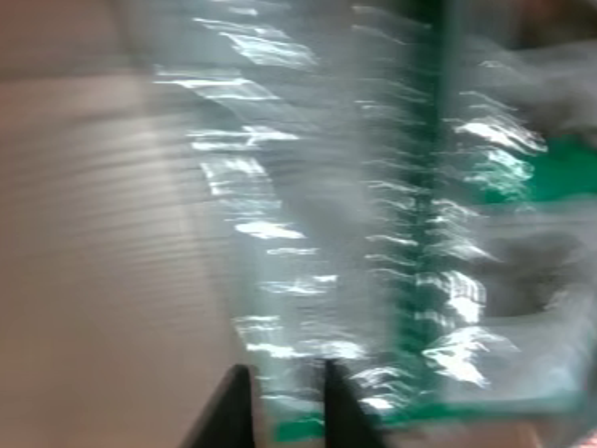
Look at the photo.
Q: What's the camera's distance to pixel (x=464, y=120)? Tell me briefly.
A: I'd say 14.1 cm.
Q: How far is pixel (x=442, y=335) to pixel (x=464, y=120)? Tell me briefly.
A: That's roughly 8.7 cm.
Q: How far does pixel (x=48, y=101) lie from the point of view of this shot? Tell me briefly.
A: The depth is 14.2 cm.
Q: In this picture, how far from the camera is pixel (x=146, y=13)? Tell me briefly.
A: I'd estimate 12.8 cm.
